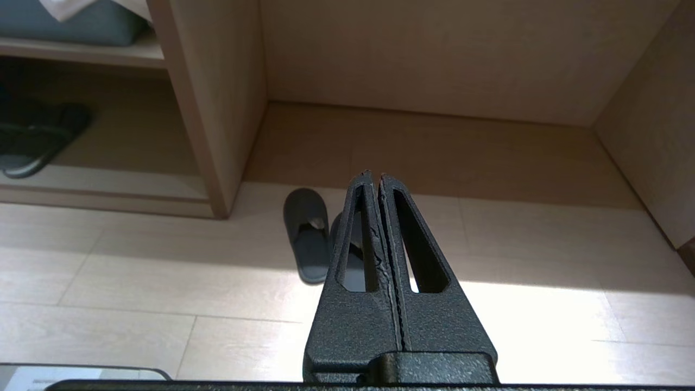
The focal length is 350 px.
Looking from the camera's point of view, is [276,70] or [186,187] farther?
[276,70]

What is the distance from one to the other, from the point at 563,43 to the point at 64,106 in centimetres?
145.3

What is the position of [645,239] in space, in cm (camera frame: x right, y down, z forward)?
(79.8, 11.6, 93.5)

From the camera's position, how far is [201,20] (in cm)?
61.9

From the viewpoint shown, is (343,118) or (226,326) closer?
(226,326)

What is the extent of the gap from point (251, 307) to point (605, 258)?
87.8cm

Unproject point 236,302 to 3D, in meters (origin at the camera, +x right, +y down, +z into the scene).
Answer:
(-0.243, 0.229, 0.751)

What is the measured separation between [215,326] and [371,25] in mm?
895

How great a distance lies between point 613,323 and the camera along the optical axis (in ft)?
2.54

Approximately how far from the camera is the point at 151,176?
0.87 metres

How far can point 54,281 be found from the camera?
0.75 meters

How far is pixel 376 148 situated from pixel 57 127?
867 millimetres

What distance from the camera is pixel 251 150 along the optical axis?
105.2 centimetres

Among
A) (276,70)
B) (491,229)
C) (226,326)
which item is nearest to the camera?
(226,326)

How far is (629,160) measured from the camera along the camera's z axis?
1075mm

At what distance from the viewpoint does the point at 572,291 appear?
0.82 meters

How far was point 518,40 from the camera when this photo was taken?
3.385 ft

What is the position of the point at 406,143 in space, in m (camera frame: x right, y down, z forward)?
(0.182, -0.170, 1.123)

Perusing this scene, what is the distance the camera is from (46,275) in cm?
75.8

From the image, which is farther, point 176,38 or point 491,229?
point 491,229

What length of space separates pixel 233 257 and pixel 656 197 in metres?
1.16

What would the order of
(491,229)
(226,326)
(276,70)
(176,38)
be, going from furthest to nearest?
1. (276,70)
2. (491,229)
3. (226,326)
4. (176,38)

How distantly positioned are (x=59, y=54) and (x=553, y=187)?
1203 mm
